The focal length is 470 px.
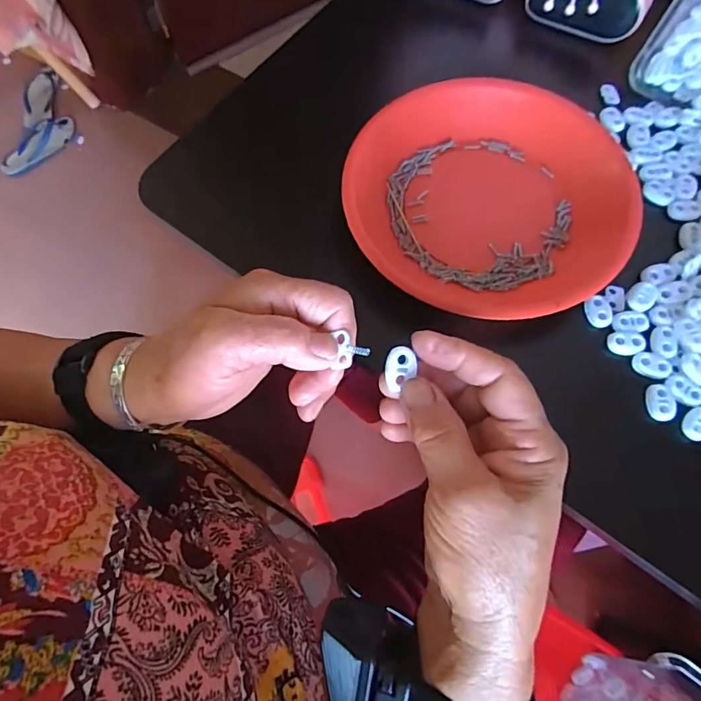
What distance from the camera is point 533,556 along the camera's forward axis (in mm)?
197

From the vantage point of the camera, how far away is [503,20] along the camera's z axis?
0.434 metres

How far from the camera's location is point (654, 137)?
0.375 meters

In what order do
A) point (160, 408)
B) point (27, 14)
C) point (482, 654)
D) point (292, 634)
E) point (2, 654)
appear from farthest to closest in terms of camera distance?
point (27, 14) > point (292, 634) > point (160, 408) > point (482, 654) > point (2, 654)

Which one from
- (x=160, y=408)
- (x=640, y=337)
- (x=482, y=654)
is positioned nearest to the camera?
(x=482, y=654)

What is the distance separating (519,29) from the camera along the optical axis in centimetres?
43.4

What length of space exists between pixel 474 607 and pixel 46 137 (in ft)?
5.263

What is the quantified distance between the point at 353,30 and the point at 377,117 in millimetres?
197

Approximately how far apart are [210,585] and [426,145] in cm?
33.8

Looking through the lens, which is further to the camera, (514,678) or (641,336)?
(641,336)

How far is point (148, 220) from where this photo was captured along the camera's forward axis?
1541 millimetres

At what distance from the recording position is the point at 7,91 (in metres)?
1.456

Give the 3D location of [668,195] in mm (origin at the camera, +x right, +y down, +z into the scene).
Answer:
(228, -111, 355)

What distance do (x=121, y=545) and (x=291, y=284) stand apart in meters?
0.145

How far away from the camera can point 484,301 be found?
1.027 ft

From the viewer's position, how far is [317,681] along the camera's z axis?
269 mm

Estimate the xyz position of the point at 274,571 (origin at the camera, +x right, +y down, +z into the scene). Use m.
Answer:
(-0.047, 0.137, 0.288)

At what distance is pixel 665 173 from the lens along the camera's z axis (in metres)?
0.363

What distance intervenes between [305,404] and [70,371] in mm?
127

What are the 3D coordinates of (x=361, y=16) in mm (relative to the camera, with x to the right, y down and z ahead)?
(10, -329, 469)

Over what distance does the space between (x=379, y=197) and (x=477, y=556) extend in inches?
9.88

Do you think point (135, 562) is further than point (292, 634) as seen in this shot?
No

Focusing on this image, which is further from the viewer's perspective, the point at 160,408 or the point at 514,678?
the point at 160,408
